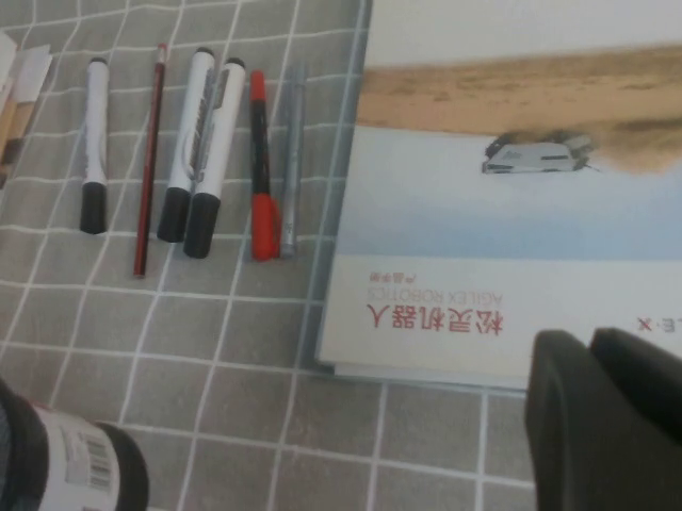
further back: the point at x=185, y=326 or the point at x=372, y=376	The point at x=185, y=326
nearer to lens (the point at x=602, y=339 / the white book @ x=512, y=213)	The point at x=602, y=339
depth to the point at x=351, y=181	356 millimeters
distance from the point at x=411, y=430 to the white book @ x=512, y=213	117 millimeters
nearer the camera, the point at x=234, y=58 or the point at x=411, y=430	The point at x=411, y=430
